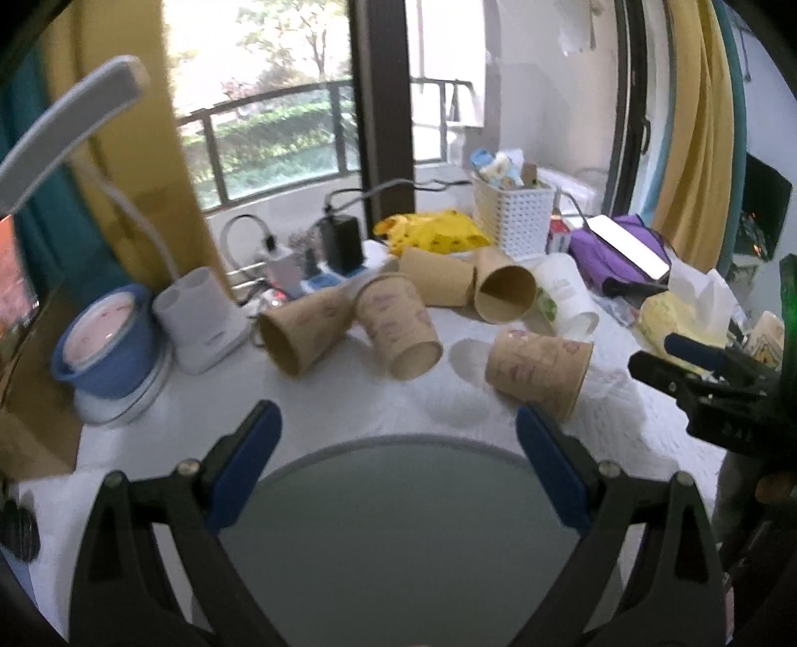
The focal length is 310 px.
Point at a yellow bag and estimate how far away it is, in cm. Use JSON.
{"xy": [444, 232], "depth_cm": 38.7}
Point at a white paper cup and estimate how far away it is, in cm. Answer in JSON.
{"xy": [566, 302], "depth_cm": 28.1}
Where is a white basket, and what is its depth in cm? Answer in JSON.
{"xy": [516, 219], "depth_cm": 38.1}
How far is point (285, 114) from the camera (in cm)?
39.6
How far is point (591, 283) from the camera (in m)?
0.378
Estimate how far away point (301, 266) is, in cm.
34.9
